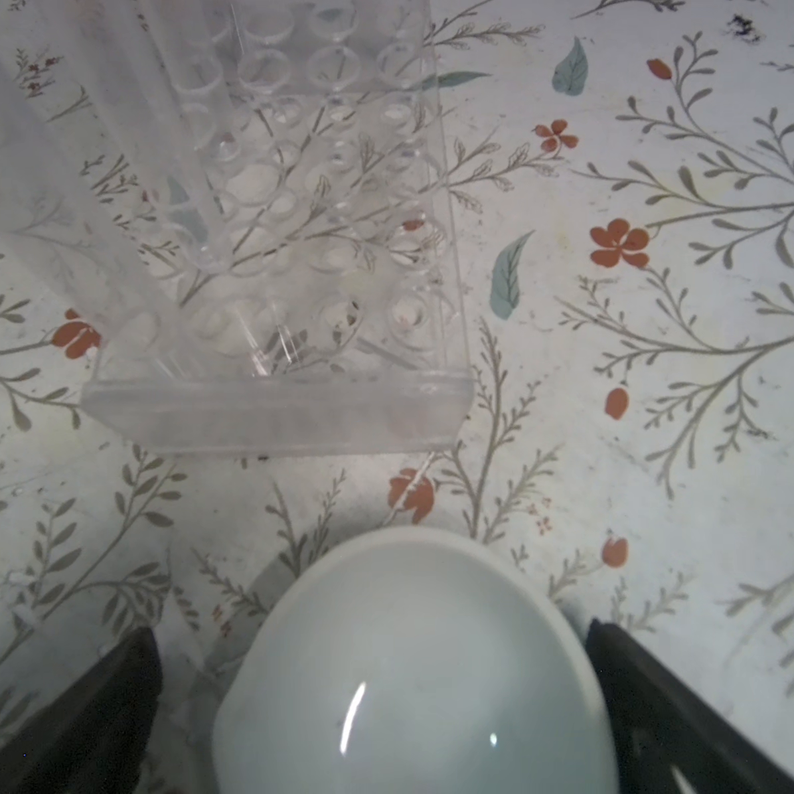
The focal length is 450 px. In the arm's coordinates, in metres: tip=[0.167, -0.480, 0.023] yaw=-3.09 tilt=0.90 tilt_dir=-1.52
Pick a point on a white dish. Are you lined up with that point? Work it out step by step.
White dish: pixel (459, 706)
Going straight down, the gripper lands at: (369, 652)
Offset right in the image ≈ 0.018 m
Offset up in the image ≈ -0.008 m
Image right, in the arm's axes = (cos(yaw), sin(yaw)) = (cos(-3.09), sin(-3.09)) = (-0.999, -0.052)
Image up, in the arm's axes = (-sin(yaw), cos(yaw)) = (0.052, -0.999)
Move = offset right × image right + offset up × image up = 0.018 × (-0.999, -0.052) + (-0.008) × (0.052, -0.999) = (-0.018, 0.007) m
Goal = tip + move = (0.167, -0.480) + (-0.018, 0.007) = (0.149, -0.473) m
Distance to move = √((-0.018)² + 0.007²) = 0.019 m
Lined up (within 0.02 m)? 0.019 < 0.02, so yes
